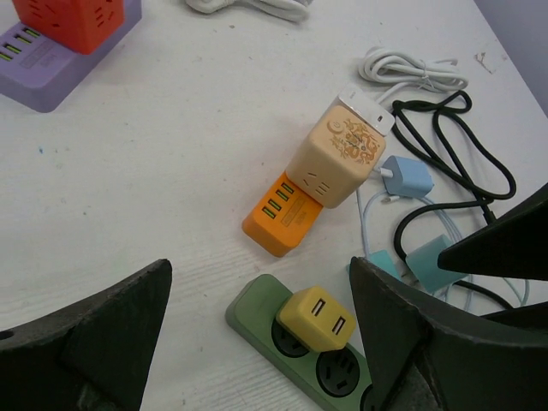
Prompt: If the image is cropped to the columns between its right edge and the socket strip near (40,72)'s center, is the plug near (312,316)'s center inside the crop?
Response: Yes

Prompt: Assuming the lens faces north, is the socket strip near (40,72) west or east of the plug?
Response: West

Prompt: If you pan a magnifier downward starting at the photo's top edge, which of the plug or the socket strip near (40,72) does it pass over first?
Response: The socket strip

